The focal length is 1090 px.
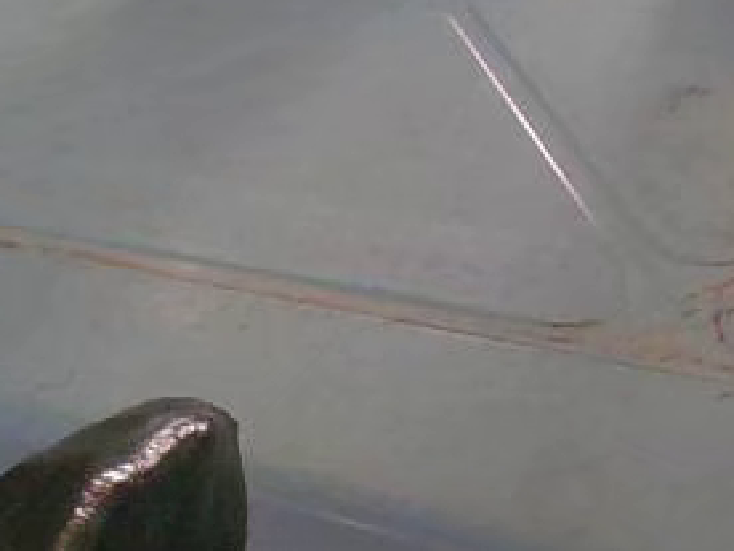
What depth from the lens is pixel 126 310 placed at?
0.157 metres

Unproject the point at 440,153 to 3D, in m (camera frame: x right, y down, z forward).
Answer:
(0.012, -0.019, 0.174)

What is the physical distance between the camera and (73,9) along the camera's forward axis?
26.1 cm

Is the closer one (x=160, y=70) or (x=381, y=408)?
(x=381, y=408)

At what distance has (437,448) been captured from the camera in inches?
4.75

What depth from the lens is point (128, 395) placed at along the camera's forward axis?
0.140 metres

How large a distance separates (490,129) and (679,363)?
0.065 m

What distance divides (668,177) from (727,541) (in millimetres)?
68

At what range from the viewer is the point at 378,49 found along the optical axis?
211 mm

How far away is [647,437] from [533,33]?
0.107 m

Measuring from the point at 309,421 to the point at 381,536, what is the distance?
0.063 ft

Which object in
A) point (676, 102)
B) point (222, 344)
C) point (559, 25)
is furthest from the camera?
point (559, 25)

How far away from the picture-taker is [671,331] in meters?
0.128

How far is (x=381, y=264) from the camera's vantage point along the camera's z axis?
0.153 metres

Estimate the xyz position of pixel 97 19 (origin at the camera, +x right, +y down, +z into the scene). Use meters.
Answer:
(-0.057, -0.054, 0.252)

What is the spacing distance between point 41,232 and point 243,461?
0.071 meters

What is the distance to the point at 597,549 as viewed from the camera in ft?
0.340

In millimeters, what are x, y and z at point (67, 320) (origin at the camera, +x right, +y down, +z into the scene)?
(-41, 7, 158)

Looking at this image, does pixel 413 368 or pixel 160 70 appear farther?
pixel 160 70

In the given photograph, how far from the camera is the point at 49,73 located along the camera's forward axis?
233 millimetres

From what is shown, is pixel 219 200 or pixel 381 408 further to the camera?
pixel 219 200

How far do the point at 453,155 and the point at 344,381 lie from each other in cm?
5.2

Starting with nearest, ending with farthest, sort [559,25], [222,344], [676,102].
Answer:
[222,344], [676,102], [559,25]
